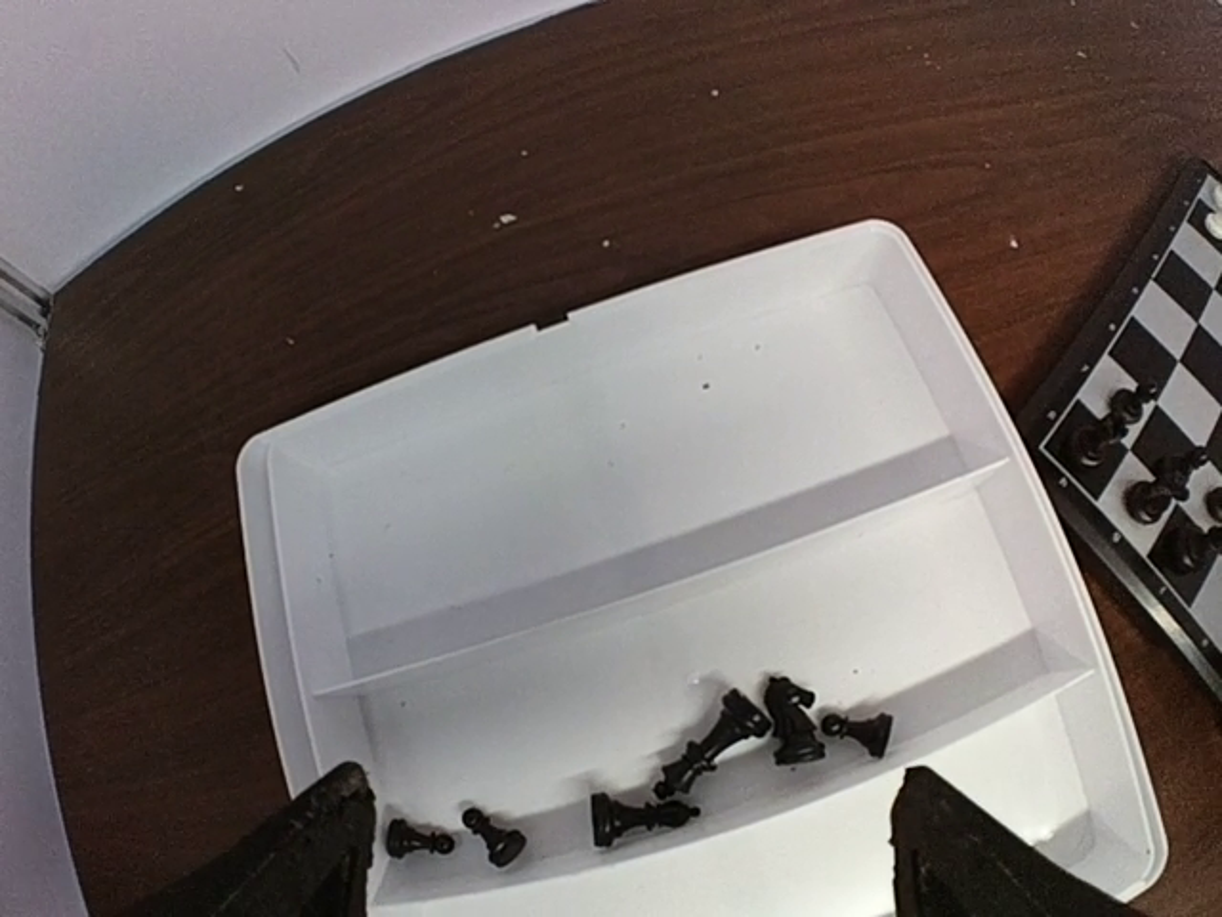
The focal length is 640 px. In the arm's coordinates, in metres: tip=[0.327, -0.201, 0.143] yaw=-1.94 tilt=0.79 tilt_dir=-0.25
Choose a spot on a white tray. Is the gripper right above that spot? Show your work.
White tray: pixel (524, 553)
Where the gripper would land: (675, 755)
Offset right in the image: about -0.058 m
Offset up in the image: about 0.074 m
Image right, in the arm's axes = (cos(yaw), sin(yaw)) = (cos(-1.94), sin(-1.94)) = (-0.361, -0.933)
Image up, in the arm's axes = (-sin(yaw), cos(yaw)) = (0.933, -0.361)
Move = offset right * image right + offset up * image up = -0.058 * (-0.361, -0.933) + 0.074 * (0.933, -0.361) = (0.090, 0.027) m
New position = tip + move = (0.327, -0.201) + (0.090, 0.027) = (0.417, -0.174) m
Length of the move = sqrt(0.090^2 + 0.027^2) = 0.094 m
Lined up (within 0.02 m)? 0.094 >= 0.02, so no
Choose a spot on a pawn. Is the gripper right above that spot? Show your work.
Pawn: pixel (871, 734)
Where the gripper would land: (675, 755)
Offset right in the image: about 0.067 m
Offset up in the image: about 0.004 m
Image right, in the arm's axes = (cos(yaw), sin(yaw)) = (cos(-1.94), sin(-1.94)) = (-0.361, -0.933)
Image up, in the arm's axes = (-sin(yaw), cos(yaw)) = (0.933, -0.361)
Move = offset right * image right + offset up * image up = 0.067 * (-0.361, -0.933) + 0.004 * (0.933, -0.361) = (-0.020, -0.064) m
New position = tip + move = (0.327, -0.201) + (-0.020, -0.064) = (0.307, -0.265) m
Length of the move = sqrt((-0.020)^2 + (-0.064)^2) = 0.067 m
Lined up (within 0.02 m)? 0.067 >= 0.02, so no
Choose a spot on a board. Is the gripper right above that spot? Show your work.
Board: pixel (1152, 333)
Where the gripper would land: (675, 755)
Offset right in the image: about 0.225 m
Offset up in the image: about 0.159 m
Image right, in the arm's axes = (cos(yaw), sin(yaw)) = (cos(-1.94), sin(-1.94)) = (-0.361, -0.933)
Image up, in the arm's axes = (-sin(yaw), cos(yaw)) = (0.933, -0.361)
Move = offset right * image right + offset up * image up = 0.225 * (-0.361, -0.933) + 0.159 * (0.933, -0.361) = (0.067, -0.267) m
New position = tip + move = (0.327, -0.201) + (0.067, -0.267) = (0.394, -0.468) m
Length of the move = sqrt(0.067^2 + (-0.267)^2) = 0.275 m
Lined up (within 0.02 m)? 0.275 >= 0.02, so no
